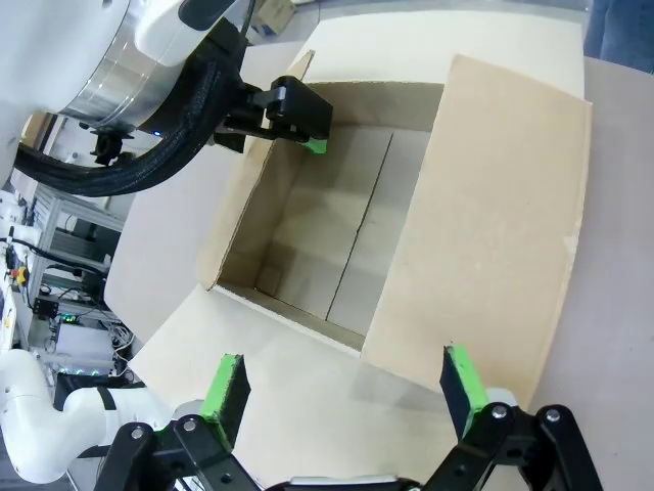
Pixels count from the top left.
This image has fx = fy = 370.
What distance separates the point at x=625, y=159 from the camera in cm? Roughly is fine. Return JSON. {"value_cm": 29}
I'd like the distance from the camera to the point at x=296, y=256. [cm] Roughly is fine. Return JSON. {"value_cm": 46}
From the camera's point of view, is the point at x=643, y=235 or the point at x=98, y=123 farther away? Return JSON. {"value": "point at x=643, y=235"}
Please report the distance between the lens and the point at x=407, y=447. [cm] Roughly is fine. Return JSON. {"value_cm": 23}
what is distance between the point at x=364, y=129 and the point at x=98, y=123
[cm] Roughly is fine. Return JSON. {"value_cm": 34}
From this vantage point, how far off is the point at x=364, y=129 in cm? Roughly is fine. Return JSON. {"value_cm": 45}
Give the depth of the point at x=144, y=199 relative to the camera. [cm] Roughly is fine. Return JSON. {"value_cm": 70}
